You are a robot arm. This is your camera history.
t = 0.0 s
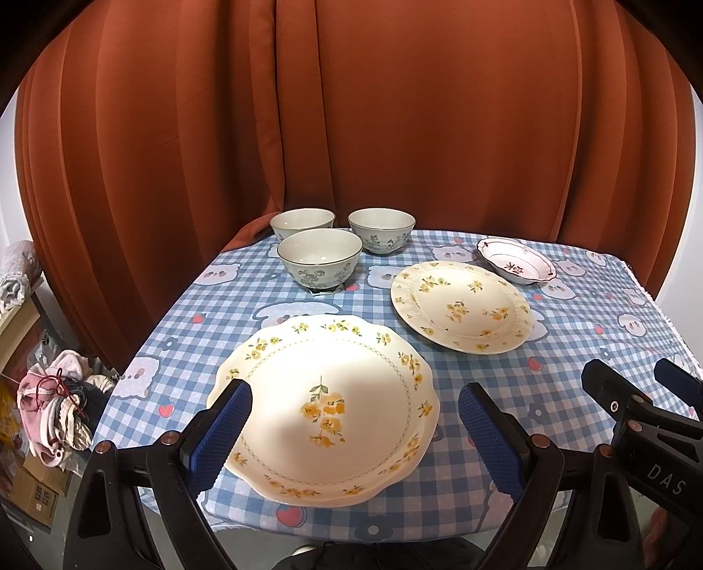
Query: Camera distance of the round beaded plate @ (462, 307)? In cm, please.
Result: 37.1 cm
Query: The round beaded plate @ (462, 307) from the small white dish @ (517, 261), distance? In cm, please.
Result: 24.8 cm
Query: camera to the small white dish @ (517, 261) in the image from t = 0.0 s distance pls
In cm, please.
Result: 49.6 cm
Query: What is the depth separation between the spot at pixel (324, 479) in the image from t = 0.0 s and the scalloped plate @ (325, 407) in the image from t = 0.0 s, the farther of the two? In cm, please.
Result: 6.3 cm
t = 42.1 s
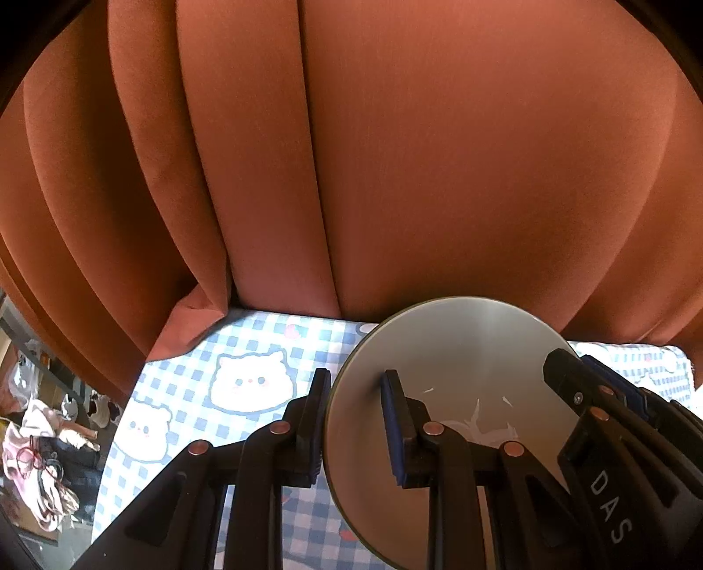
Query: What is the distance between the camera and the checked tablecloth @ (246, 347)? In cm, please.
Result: 31.2 cm
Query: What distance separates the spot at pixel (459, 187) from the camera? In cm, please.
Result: 19.0 cm
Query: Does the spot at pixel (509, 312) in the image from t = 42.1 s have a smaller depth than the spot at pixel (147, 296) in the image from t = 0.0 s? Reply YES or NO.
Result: YES
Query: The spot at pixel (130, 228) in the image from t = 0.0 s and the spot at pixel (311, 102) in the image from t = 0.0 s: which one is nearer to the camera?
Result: The spot at pixel (311, 102) in the image from t = 0.0 s
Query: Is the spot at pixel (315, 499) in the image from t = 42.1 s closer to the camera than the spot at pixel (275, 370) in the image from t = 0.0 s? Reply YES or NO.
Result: YES
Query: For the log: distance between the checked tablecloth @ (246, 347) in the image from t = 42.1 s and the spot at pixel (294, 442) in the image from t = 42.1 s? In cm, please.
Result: 26.4 cm
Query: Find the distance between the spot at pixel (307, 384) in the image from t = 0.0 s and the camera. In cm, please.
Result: 26.8 cm
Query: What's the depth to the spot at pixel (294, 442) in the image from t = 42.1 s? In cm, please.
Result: 7.4 cm
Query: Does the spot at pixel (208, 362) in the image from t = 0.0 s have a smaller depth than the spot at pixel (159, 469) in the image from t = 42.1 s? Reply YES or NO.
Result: NO
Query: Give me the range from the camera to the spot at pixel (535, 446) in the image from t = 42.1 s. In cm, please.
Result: 10.0 cm
